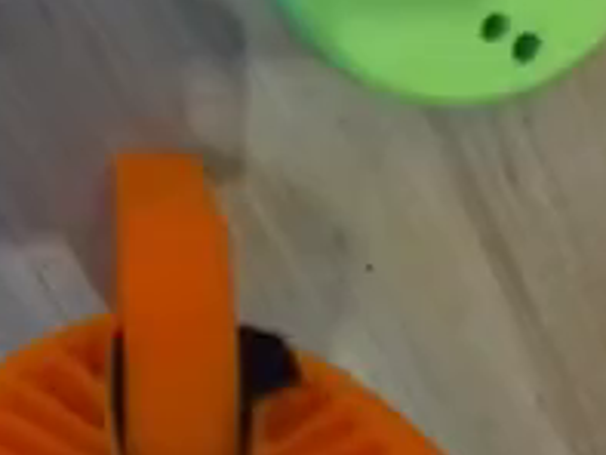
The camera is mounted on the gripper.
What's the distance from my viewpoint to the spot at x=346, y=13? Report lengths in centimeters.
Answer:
23.2
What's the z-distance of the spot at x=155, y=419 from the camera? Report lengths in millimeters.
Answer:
173
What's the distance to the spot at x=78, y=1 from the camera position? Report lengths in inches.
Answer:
9.1
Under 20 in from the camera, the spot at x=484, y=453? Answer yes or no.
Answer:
Yes.
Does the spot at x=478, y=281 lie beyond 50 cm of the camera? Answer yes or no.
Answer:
No.
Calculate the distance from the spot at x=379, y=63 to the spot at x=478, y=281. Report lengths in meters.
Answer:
0.070
